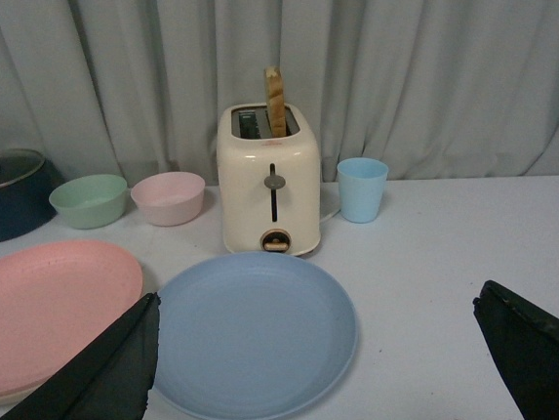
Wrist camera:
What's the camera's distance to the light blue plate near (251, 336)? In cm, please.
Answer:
42.0
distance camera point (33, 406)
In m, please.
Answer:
0.062
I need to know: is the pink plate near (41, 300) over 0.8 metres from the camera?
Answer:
nope
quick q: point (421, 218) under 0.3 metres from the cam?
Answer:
nope
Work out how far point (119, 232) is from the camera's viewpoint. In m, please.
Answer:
0.610
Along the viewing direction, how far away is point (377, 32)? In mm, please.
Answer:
570
